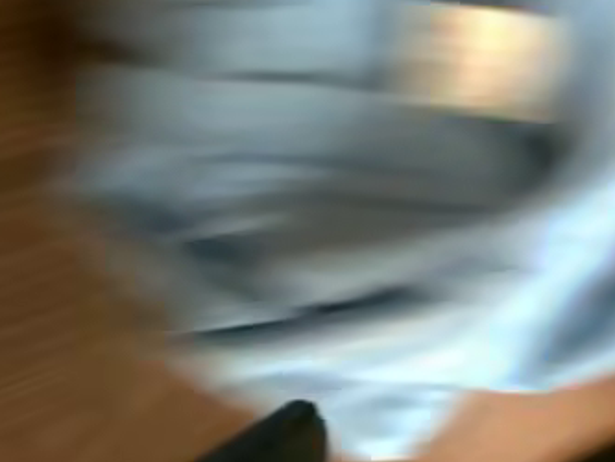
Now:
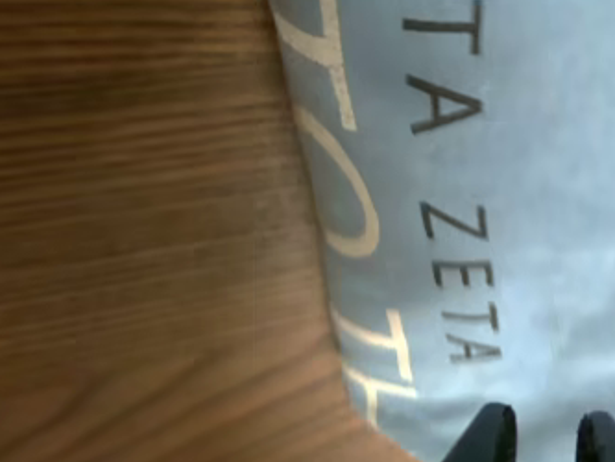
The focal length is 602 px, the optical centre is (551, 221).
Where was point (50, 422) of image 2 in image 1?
[69, 445]
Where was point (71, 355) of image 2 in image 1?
[67, 389]
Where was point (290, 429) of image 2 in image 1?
hidden
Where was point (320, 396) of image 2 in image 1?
hidden
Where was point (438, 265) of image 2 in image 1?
moved
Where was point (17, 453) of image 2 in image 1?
out of view
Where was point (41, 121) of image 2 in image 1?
out of view
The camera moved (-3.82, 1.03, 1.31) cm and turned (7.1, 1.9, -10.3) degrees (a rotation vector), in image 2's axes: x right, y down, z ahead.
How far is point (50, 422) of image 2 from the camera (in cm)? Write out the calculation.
In image 1: (69, 445)
Lens distortion: too large to triangulate
Depth: about 18.6 cm
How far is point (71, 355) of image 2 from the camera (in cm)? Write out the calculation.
In image 1: (67, 389)
Lens distortion: too large to triangulate
Depth: about 17.6 cm
